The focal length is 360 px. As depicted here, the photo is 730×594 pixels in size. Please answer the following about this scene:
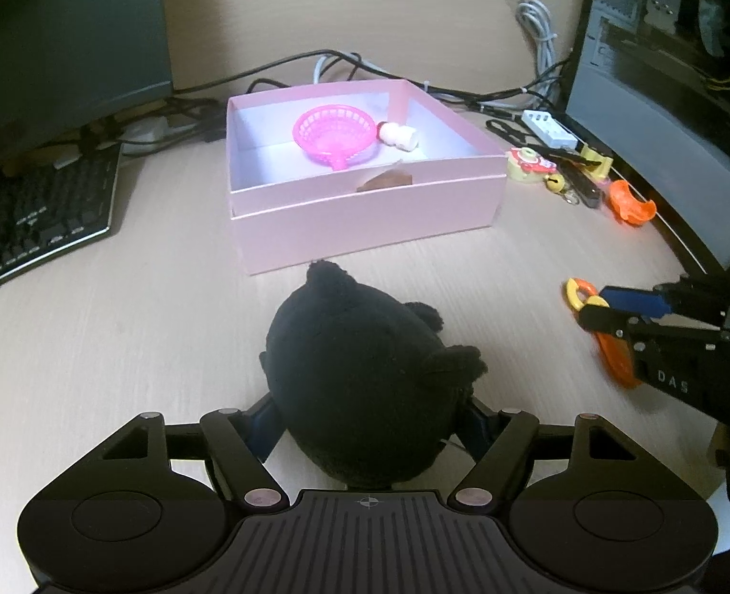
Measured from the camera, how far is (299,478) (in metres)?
0.158

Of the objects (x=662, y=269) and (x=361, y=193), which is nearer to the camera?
(x=361, y=193)

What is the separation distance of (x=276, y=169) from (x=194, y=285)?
155 millimetres

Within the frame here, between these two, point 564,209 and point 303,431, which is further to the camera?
point 564,209

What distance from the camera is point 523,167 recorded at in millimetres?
323

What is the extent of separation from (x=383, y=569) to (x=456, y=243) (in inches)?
9.81

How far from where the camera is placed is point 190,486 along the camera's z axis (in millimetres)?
58

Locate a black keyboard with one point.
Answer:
(42, 216)

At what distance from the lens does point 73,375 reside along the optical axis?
0.181 m

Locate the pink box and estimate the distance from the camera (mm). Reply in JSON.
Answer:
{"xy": [367, 216], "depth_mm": 237}

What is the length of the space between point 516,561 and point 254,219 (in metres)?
0.215

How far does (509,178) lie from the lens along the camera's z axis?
0.339 m

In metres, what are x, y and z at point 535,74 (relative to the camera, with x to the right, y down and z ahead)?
(0.270, -0.354, 0.442)

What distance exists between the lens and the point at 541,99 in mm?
448

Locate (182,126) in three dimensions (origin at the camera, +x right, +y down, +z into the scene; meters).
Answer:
(-0.243, -0.228, 0.394)

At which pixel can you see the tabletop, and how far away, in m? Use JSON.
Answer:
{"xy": [128, 302], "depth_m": 0.222}

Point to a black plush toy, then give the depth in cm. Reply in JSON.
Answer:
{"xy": [362, 374], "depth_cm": 10.6}

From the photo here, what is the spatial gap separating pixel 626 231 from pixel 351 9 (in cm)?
41.8

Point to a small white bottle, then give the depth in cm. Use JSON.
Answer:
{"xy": [399, 136], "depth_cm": 34.6}

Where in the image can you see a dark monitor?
[70,49]

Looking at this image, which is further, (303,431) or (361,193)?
(361,193)

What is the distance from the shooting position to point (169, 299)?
0.738 feet

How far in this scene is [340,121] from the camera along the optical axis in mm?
334
